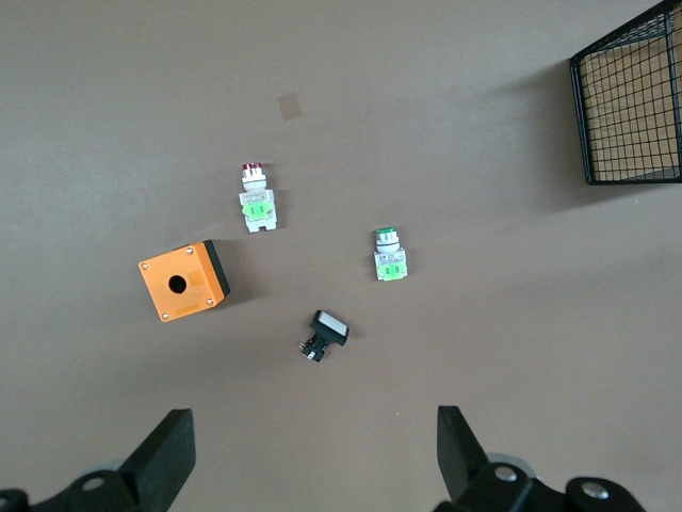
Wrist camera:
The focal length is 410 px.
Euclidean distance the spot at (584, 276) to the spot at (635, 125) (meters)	0.194
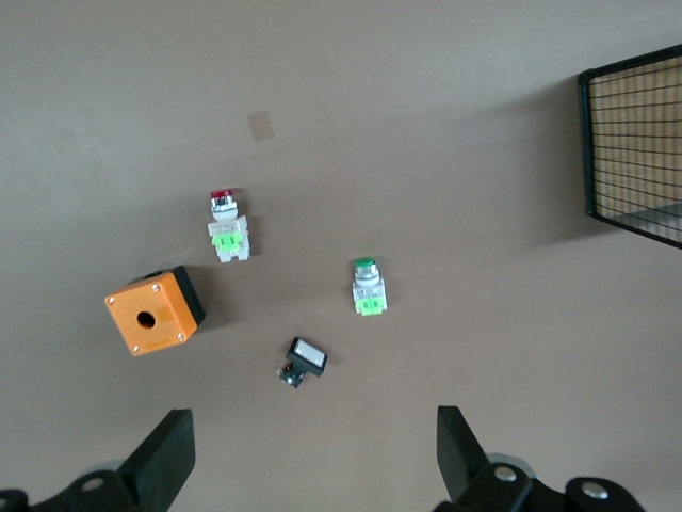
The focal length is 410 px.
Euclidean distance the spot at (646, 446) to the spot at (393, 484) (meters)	0.353
